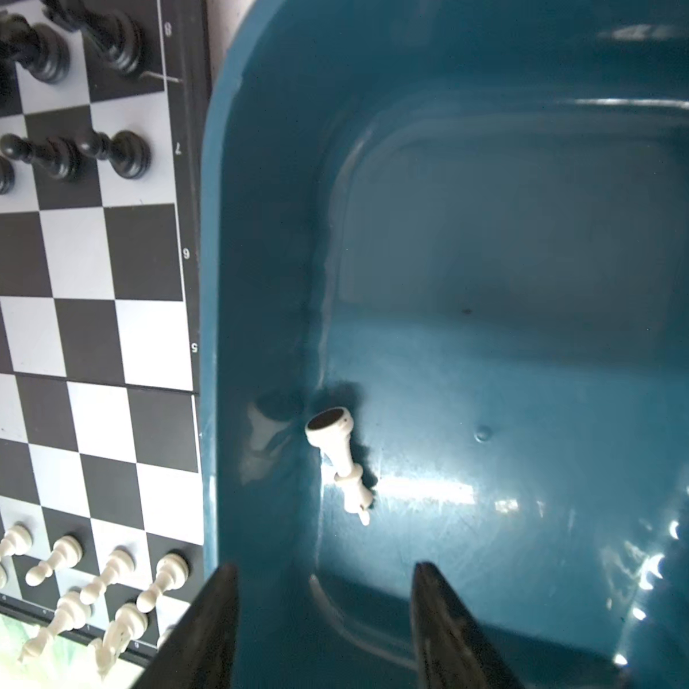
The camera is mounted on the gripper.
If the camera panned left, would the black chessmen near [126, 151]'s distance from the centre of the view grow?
no
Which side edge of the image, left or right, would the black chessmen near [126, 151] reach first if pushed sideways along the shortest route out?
left
